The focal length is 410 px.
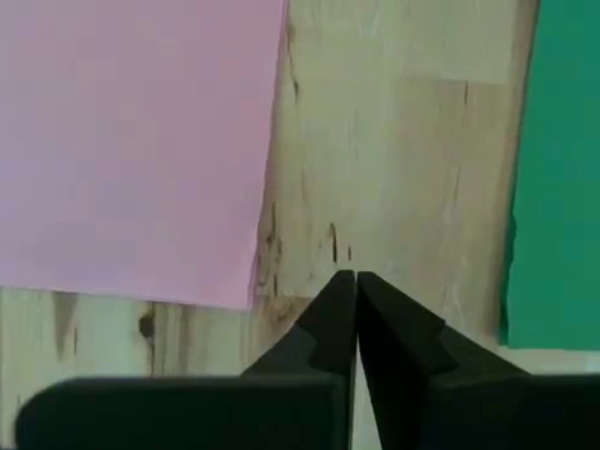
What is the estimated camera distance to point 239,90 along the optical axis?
143 millimetres

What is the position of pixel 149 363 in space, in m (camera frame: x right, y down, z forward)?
(-0.055, 0.051, 0.154)

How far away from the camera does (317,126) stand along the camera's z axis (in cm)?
14.6

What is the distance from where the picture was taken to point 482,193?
0.492 feet

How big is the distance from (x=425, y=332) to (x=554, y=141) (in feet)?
0.38

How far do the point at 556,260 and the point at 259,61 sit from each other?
132 mm

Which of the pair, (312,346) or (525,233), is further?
(525,233)

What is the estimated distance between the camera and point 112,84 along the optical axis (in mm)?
142

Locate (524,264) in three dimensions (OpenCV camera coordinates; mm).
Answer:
(85, 15, 153)

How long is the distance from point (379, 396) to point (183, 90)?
11.5cm

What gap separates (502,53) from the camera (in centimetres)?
14.4

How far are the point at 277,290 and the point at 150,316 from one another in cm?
4.7

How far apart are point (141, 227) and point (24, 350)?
0.06 m

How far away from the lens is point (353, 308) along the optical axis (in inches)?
3.28

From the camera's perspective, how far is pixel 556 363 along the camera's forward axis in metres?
0.16

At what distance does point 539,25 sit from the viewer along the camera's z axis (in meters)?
0.14

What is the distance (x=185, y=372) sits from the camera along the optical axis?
0.508 ft

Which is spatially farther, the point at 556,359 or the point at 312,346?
the point at 556,359

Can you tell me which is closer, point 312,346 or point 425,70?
point 312,346

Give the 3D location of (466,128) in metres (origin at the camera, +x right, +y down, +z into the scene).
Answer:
(0.060, -0.035, 0.147)

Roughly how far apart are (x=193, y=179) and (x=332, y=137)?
0.05m
